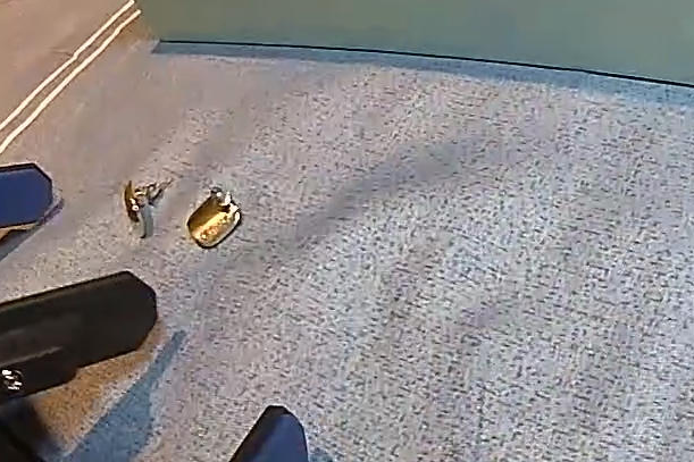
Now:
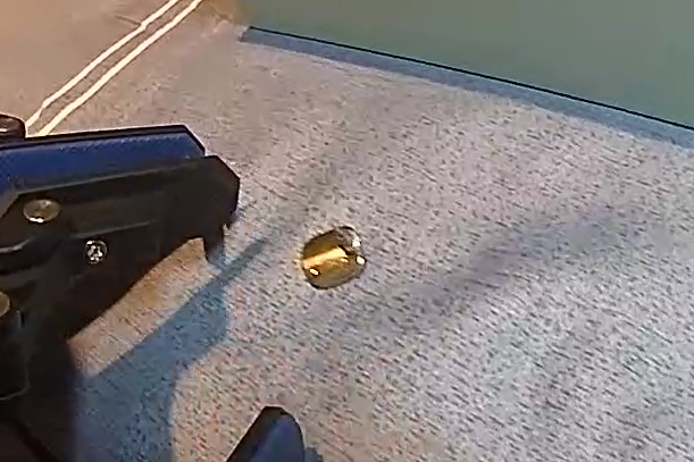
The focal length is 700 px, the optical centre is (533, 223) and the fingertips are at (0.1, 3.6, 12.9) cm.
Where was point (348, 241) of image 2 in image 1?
[223, 199]
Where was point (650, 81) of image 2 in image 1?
[493, 27]
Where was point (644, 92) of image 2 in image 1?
[489, 39]
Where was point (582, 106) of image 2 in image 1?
[435, 61]
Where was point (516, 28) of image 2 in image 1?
[366, 0]
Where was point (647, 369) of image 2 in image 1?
[484, 276]
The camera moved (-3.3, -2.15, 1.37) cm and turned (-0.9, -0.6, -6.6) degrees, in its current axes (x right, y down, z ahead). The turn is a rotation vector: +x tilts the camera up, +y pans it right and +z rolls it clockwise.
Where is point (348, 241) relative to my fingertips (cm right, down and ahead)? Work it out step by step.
In image 1: (223, 199)
Lens distortion: too large to triangulate
Depth ≈ 15.6 cm
Right of the camera = (x - centre x) · depth / focal length = (348 - 533) · 15.6 / 700 = -4.1 cm
Down from the camera = (y - centre y) · depth / focal length = (241 - 223) · 15.6 / 700 = 0.4 cm
Offset = (right, down, depth) - fingertips = (-4.1, 0.4, 15.6) - (0.1, 3.6, 12.9) = (-4.2, -3.2, 2.7) cm
Between the fingers? no
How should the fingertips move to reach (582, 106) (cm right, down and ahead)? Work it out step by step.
In image 1: (435, 61)
Lens distortion: small
Without the rotation = (435, 61) rotated by (0.9, 0.6, 6.6) degrees = (462, 40)
Shift in x = 462 - 582 = -120 px
Pixels from centre = 462 - 533 = -71 px
Depth = (focal length · move right - pixels from centre · move ahead) / shift = (700 · (-3.3) - (-71) · 1.37) / (-120) = (-2310 - (-97.27)) / (-120) = -2212.73 / (-120) = 18.4 cm
Right of the camera = (x - centre x) · depth / focal length = (582 - 533) · 18.4 / 700 = 1.3 cm
Down from the camera = (y - centre y) · depth / focal length = (106 - 223) · 18.4 / 700 = -3.1 cm
Offset = (right, down, depth) - fingertips = (1.3, -3.1, 18.4) - (0.1, 3.6, 12.9) = (1.2, -6.7, 5.5) cm
Between the fingers? no
